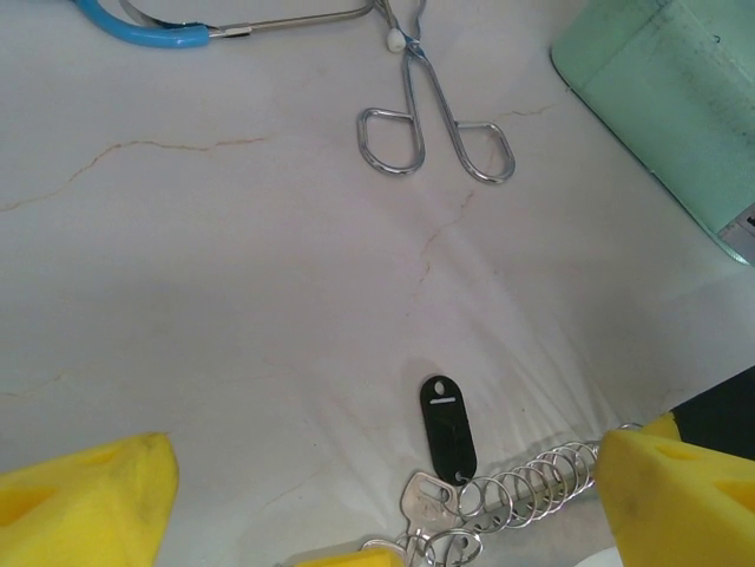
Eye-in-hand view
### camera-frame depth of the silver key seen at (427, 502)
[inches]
7.7 in

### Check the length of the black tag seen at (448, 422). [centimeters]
4.9 cm

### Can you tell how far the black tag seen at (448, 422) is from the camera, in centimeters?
21.2 cm

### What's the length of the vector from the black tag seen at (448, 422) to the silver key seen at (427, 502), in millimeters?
35 mm

